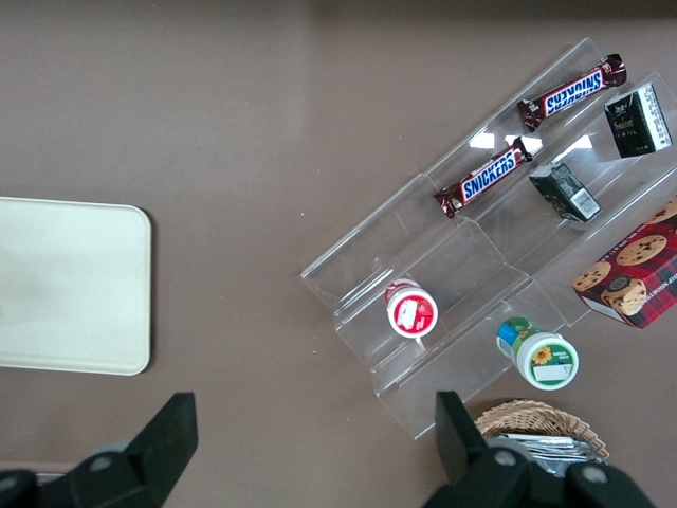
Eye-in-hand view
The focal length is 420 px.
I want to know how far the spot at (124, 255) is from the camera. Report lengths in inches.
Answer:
24.5 in.
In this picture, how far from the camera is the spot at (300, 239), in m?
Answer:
0.612 m.
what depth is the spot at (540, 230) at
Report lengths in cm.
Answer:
59.2 cm.
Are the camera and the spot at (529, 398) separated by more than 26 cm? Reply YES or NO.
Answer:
YES.
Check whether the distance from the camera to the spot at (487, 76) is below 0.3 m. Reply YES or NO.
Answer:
NO.
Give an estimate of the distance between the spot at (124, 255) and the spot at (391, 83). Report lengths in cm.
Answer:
46.0 cm.
